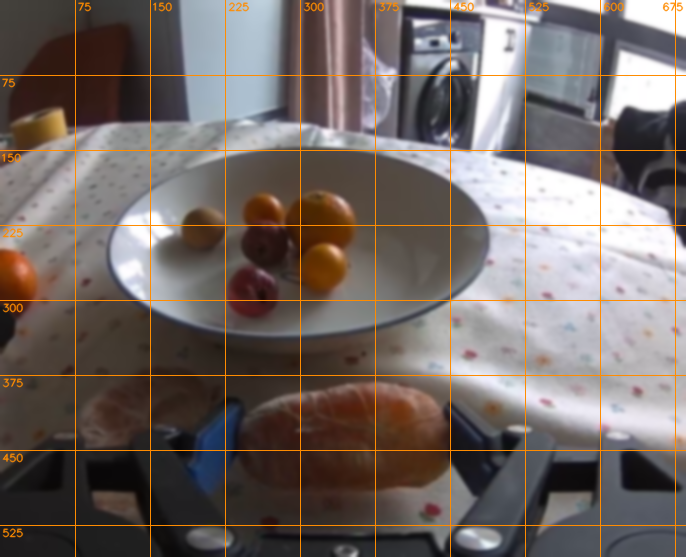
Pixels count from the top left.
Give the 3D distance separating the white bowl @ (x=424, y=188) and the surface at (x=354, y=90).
112.4cm.

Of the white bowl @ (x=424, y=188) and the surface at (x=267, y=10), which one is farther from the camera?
The surface at (x=267, y=10).

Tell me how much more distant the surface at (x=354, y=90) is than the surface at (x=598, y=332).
107.2cm.

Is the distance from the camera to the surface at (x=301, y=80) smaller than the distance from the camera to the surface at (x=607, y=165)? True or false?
True.

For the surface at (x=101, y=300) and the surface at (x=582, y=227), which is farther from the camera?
The surface at (x=582, y=227).

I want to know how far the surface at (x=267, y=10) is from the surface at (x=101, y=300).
107.0cm.

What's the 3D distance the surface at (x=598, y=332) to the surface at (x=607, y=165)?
221.0cm.

